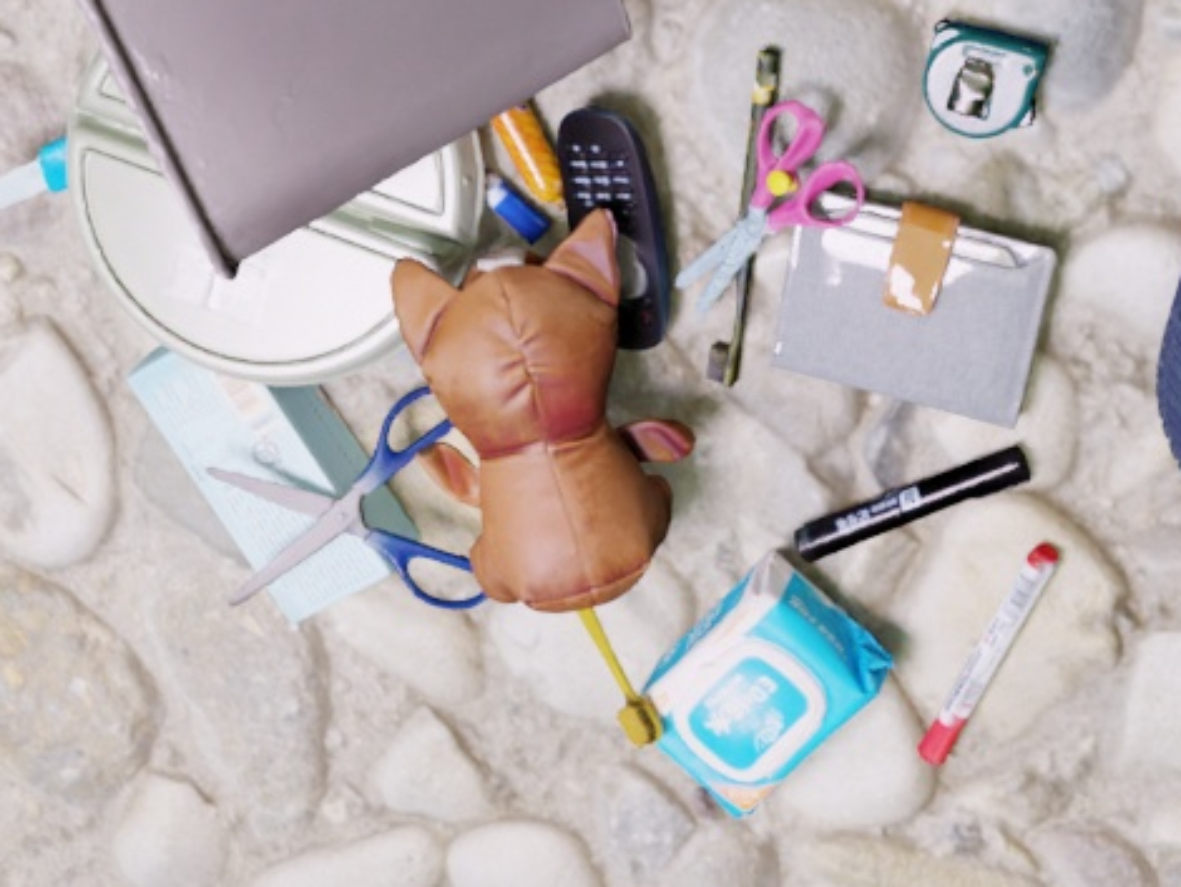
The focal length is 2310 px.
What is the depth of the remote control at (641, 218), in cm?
118.8
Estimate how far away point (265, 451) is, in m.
1.262
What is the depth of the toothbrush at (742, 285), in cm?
117.5
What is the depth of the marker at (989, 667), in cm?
121.2
